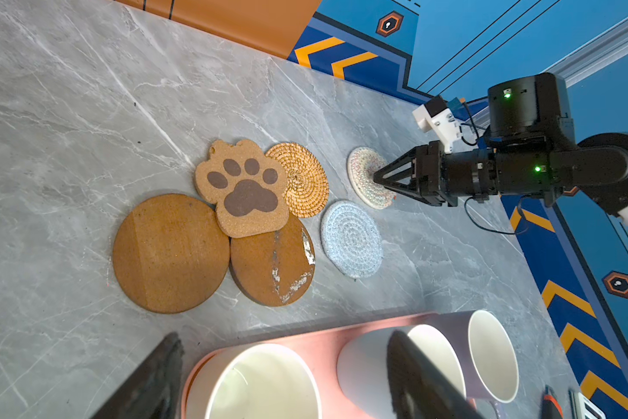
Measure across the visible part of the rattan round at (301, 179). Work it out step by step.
Real span ≈ 10.7 cm
Opposite edges: (285, 142), (317, 214)
Span in pixels = √((317 − 285)² + (214 − 142)²) = 79 px
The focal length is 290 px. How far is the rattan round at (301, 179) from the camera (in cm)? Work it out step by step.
Depth = focal length × real span / span in pixels = 290 × 10.7 / 79 = 39.3 cm
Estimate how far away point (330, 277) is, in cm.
37.8
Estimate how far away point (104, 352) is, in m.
0.24
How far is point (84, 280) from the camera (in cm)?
25.2
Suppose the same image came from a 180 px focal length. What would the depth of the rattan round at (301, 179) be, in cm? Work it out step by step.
Depth = focal length × real span / span in pixels = 180 × 10.7 / 79 = 24.4 cm
